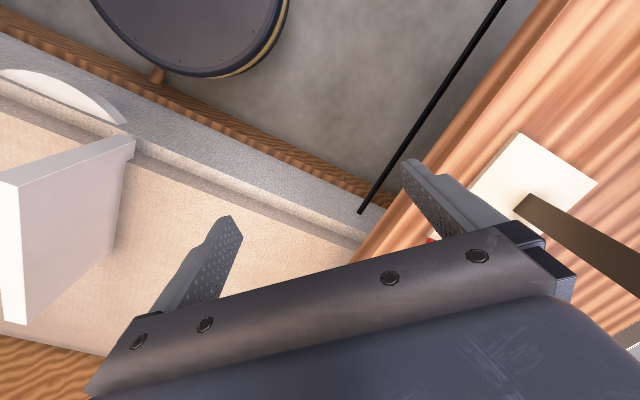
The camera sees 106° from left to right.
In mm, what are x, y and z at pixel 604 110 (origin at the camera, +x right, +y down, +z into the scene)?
(429, -135, 365)

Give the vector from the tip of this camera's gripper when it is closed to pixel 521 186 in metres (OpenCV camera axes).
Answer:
(0.343, -0.024, 0.252)

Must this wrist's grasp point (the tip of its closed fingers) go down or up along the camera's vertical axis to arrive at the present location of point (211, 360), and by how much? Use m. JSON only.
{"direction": "down", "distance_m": 0.035}

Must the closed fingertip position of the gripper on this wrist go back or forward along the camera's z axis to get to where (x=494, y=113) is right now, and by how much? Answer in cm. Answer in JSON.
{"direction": "forward", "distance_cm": 20.7}

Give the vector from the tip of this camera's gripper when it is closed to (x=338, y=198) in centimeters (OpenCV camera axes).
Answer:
(7.6, -0.7, 79.9)

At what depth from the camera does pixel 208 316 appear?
6.7 centimetres

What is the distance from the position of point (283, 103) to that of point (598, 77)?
3.100 feet

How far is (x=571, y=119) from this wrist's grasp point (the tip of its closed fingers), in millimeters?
460

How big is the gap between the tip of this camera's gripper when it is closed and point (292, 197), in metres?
0.628

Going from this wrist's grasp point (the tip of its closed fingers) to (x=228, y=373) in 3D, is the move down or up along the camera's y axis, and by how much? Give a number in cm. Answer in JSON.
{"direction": "down", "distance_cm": 3.5}

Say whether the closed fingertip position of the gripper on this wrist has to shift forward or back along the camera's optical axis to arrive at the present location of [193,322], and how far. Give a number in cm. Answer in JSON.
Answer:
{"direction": "back", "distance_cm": 8.9}

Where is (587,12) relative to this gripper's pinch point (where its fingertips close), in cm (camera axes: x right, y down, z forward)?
(34.3, -24.0, 15.1)

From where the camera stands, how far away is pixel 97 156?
50.2cm

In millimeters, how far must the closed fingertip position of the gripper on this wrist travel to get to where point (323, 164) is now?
988

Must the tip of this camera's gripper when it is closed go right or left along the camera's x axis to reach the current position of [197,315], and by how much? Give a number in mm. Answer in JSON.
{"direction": "left", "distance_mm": 32}

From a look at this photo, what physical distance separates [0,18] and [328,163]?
1.216 meters

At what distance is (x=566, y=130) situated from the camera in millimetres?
378

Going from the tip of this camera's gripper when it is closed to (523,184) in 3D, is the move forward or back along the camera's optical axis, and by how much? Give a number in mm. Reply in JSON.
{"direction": "forward", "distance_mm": 250}

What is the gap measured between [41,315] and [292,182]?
39.69 inches

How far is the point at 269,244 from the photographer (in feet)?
2.426
